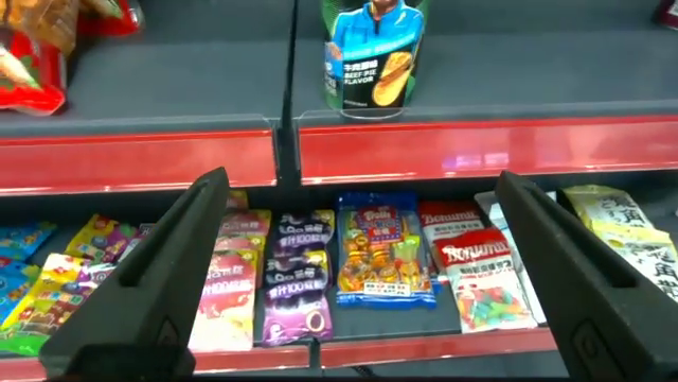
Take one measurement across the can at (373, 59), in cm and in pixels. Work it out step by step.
Physical size ≈ 5.7 cm
Edge pixels: (325, 59), (416, 59)
Size in the image = 416 − 325 = 91 px
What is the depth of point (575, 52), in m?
0.319
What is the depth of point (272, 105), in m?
0.257
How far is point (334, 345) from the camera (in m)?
0.552
